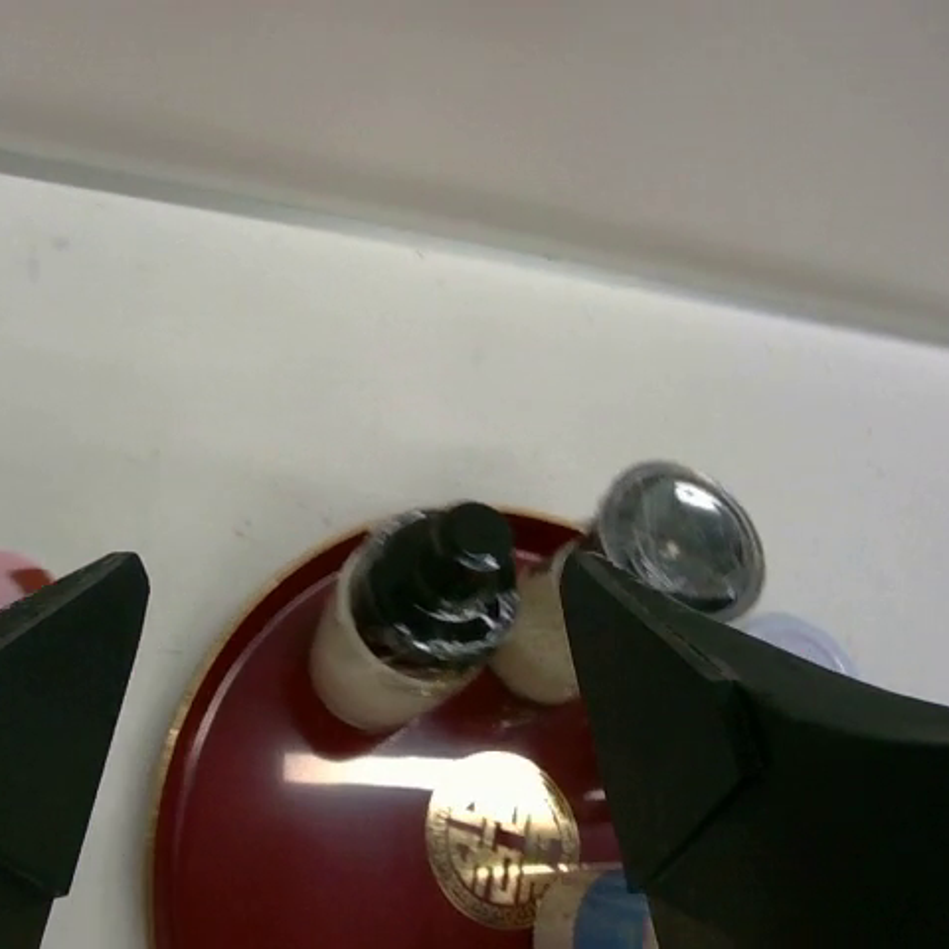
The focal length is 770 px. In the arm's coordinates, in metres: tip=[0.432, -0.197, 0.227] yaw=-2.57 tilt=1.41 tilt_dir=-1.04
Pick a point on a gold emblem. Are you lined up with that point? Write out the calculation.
Gold emblem: pixel (501, 831)
Where the gripper would land if lowered vertically: (240, 765)
Error right in the image: about 0.114 m
Error up in the image: about -0.024 m
Image right, in the arm's axes = (cos(yaw), sin(yaw)) = (cos(-2.57), sin(-2.57)) = (-0.841, -0.541)
Image up, in the arm's axes = (-sin(yaw), cos(yaw)) = (0.541, -0.841)
Move = error right * image right + error up * image up = 0.114 * (-0.841, -0.541) + (-0.024) * (0.541, -0.841) = (-0.109, -0.041) m
Target = tip + move = (0.432, -0.197) + (-0.109, -0.041) = (0.323, -0.238) m
Length of the move = sqrt((-0.109)^2 + (-0.041)^2) = 0.116 m
Lined up (within 0.02 m)? 0.116 >= 0.02, so no
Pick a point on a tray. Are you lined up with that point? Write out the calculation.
Tray: pixel (307, 831)
Where the gripper would land if lowered vertically: (240, 765)
Error right in the image: about 0.029 m
Error up in the image: about -0.025 m
Image right, in the arm's axes = (cos(yaw), sin(yaw)) = (cos(-2.57), sin(-2.57)) = (-0.841, -0.541)
Image up, in the arm's axes = (-sin(yaw), cos(yaw)) = (0.541, -0.841)
Move = error right * image right + error up * image up = 0.029 * (-0.841, -0.541) + (-0.025) * (0.541, -0.841) = (-0.038, 0.005) m
Target = tip + move = (0.432, -0.197) + (-0.038, 0.005) = (0.394, -0.192) m
Length of the move = sqrt((-0.038)^2 + 0.005^2) = 0.038 m
Lined up (within 0.02 m)? 0.038 >= 0.02, so no
